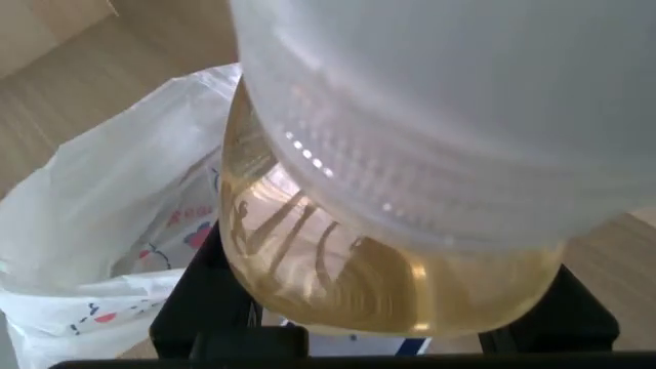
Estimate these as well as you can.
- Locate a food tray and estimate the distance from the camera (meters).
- I can't find the food tray in this picture.
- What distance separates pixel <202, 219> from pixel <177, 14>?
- Approximately 0.398 m
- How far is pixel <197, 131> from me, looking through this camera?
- Approximately 0.381 m
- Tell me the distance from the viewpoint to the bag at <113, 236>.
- Approximately 0.336 m
